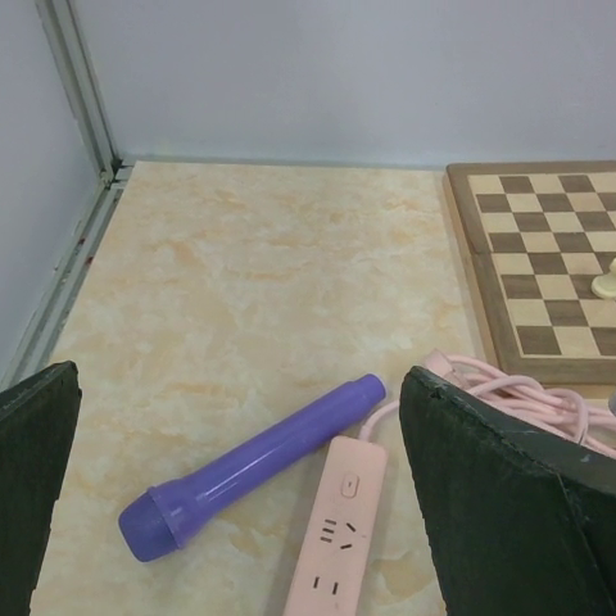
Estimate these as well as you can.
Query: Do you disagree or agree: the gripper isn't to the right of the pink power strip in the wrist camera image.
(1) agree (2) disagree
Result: (1) agree
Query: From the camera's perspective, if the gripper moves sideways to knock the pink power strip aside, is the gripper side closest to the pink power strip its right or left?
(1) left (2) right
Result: (2) right
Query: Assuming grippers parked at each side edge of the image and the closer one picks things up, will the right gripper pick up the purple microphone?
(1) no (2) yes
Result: (1) no
